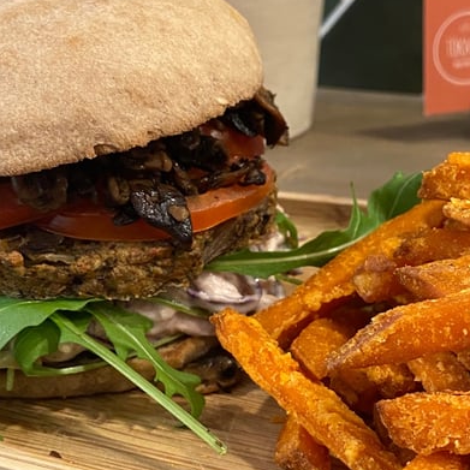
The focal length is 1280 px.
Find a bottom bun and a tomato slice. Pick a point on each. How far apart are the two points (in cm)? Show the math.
Bottom bun: pixel (112, 380), depth ≈ 38.5 cm
Tomato slice: pixel (144, 231), depth ≈ 36.9 cm
Difference in the image plane ≈ 4.5 cm
Depth difference = 38.5 − 36.9 = 1.6 cm
Distance = √(difference in the image plane² + depth difference²) = √(4.5² + 1.6²) = 4.8 cm
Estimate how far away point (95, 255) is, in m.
0.368
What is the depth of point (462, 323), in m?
0.299
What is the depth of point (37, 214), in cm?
36.4
